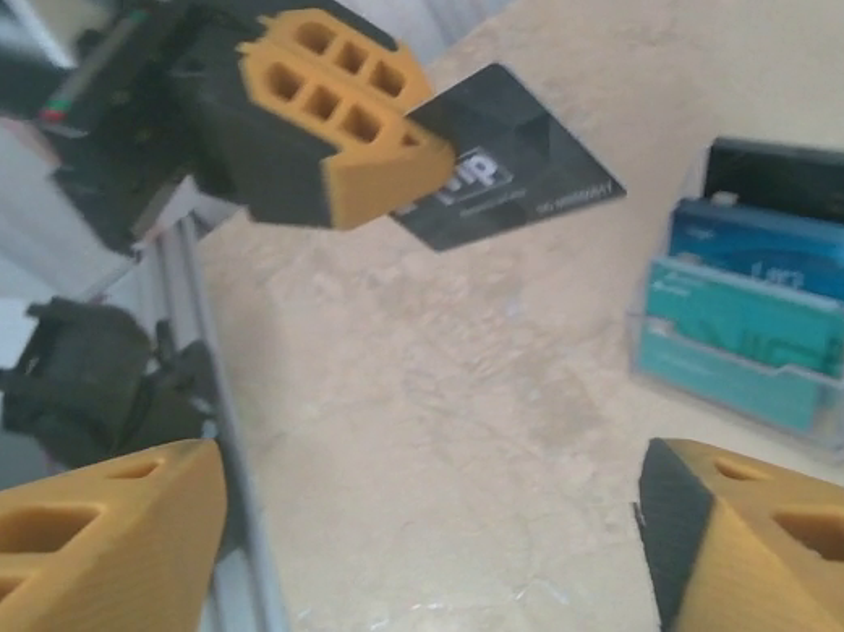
After a quarter turn to the right, which edge would the card holder at column 778, row 355 be closer to, the bottom or top? Return JSON.
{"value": "bottom"}
If each half of the frame held a separate inventory, which half's inventory, left or right, would be missing the card holder at column 778, row 355? Return JSON.
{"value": "left"}
